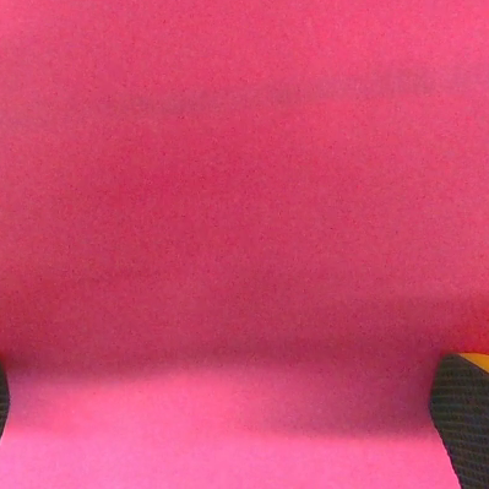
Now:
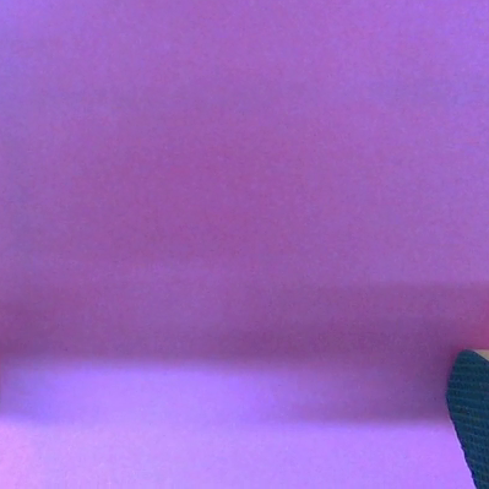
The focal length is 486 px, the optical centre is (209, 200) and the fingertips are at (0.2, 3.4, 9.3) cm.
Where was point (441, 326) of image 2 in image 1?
[422, 332]
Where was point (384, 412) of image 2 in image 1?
[371, 422]
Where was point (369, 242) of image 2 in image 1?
[343, 250]
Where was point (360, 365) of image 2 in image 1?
[343, 376]
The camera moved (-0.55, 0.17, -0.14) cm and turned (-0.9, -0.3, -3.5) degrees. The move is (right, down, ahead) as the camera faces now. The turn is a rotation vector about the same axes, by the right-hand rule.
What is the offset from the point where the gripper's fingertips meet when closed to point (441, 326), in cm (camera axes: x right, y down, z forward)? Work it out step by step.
Match in image 1: (422, 332)
Lens distortion: small
With the camera's turn undone = (422, 332) rotated by (0.9, 0.3, 3.5) degrees = (416, 337)
Parallax in x = 416 − 441 = -25 px
Pixels from centre = 416 − 209 = 207 px
Depth = (focal length × move right − pixels from centre × move ahead) ÷ parallax = (486 × (-0.55) − 207 × (-0.14)) ÷ (-25) = (-267.3 − (-28.98)) ÷ (-25) = -238.32 ÷ (-25) = 9.5 cm
Right of the camera = (x − centre x) × depth ÷ focal length = (441 − 209) × 9.5 ÷ 486 = 4.5 cm
Down from the camera = (y − centre y) × depth ÷ focal length = (326 − 200) × 9.5 ÷ 486 = 2.5 cm
From the fingertips = (right, down, depth) − fingertips = (4.5, 2.5, 9.5) − (0.2, 3.4, 9.3) = (4.3, -0.9, 0.2) cm
Between the fingers? maybe
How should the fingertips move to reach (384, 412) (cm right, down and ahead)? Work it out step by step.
Match in image 1: (371, 422)
Lens distortion: small
With the camera's turn undone = (371, 422) rotated by (0.9, 0.3, 3.5) degrees = (359, 423)
Parallax in x = 359 − 384 = -25 px
Pixels from centre = 359 − 209 = 150 px
Depth = (focal length × move right − pixels from centre × move ahead) ÷ parallax = (486 × (-0.55) − 150 × (-0.14)) ÷ (-25) = (-267.3 − (-21)) ÷ (-25) = -246.3 ÷ (-25) = 9.9 cm
Right of the camera = (x − centre x) × depth ÷ focal length = (384 − 209) × 9.9 ÷ 486 = 3.6 cm
Down from the camera = (y − centre y) × depth ÷ focal length = (412 − 200) × 9.9 ÷ 486 = 4.3 cm
From the fingertips = (right, down, depth) − fingertips = (3.6, 4.3, 9.9) − (0.2, 3.4, 9.3) = (3.4, 0.9, 0.6) cm
Between the fingers? maybe
